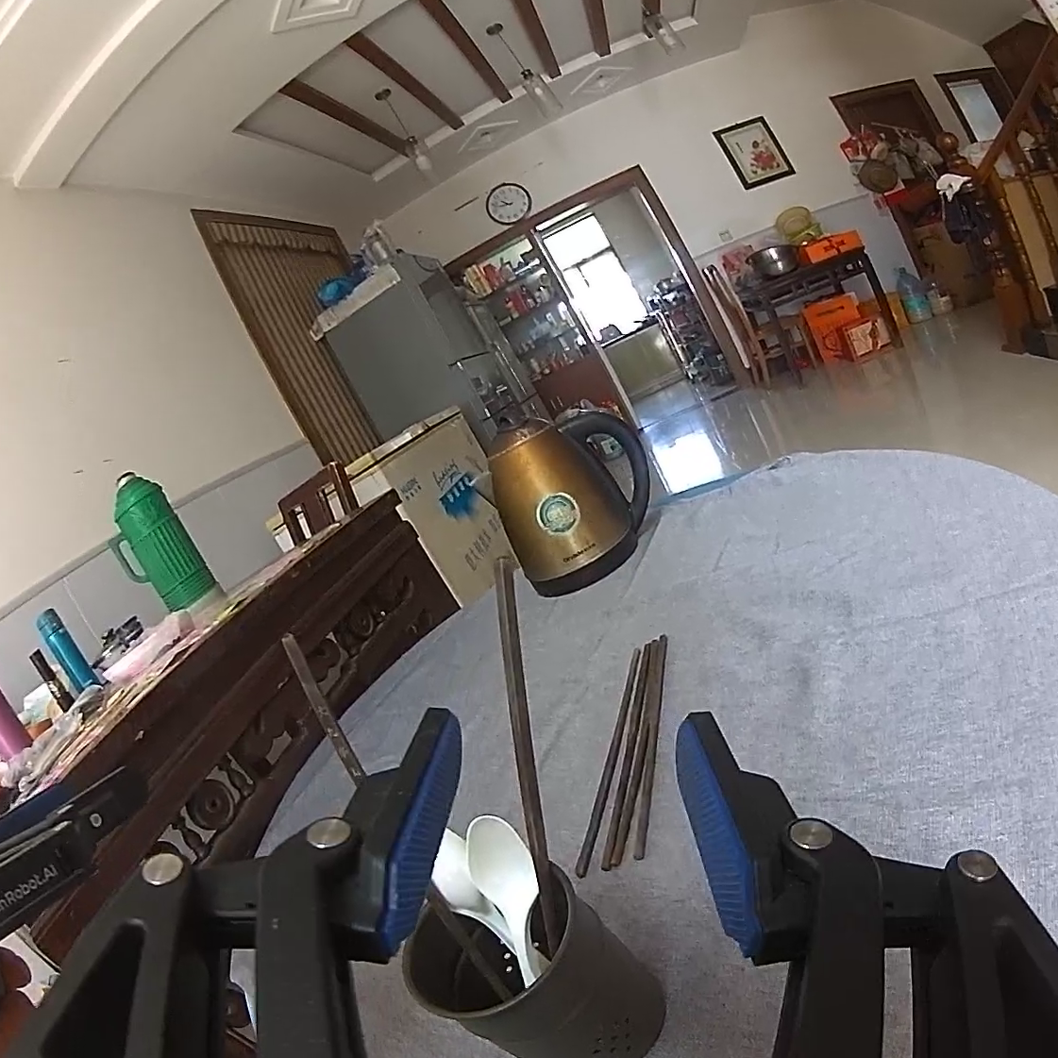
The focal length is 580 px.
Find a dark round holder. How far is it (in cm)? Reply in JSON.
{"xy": [591, 1014], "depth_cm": 17.6}
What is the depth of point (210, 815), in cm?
52.3
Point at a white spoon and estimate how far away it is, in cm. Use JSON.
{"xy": [502, 869], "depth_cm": 21.4}
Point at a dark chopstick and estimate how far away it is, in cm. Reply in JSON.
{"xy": [591, 835], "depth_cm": 34.8}
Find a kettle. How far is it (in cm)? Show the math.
Pixel: (570, 524)
Opposite edges: (506, 531), (643, 450)
Apparent span = √((643 - 506)² + (531 - 450)²) = 159 px
Actual span ≈ 21.0 cm
Distance = focal length · actual span / apparent span = 580 · 21.0 / 159 = 76.6 cm
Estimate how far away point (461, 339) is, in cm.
314.2
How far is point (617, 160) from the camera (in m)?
3.77
